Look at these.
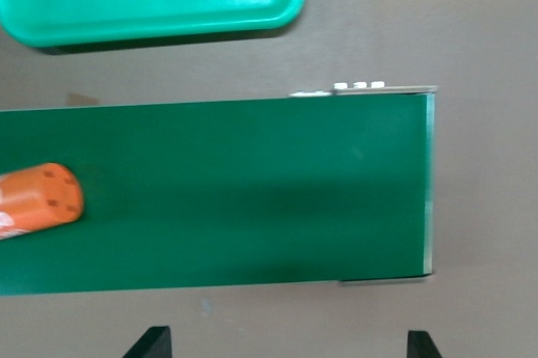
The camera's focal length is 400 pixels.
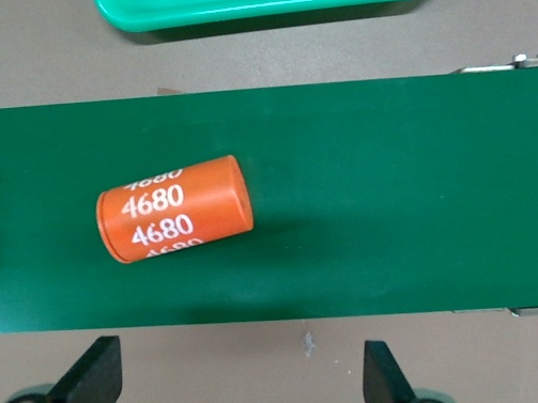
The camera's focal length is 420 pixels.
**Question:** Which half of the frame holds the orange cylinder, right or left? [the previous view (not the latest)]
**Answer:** Left

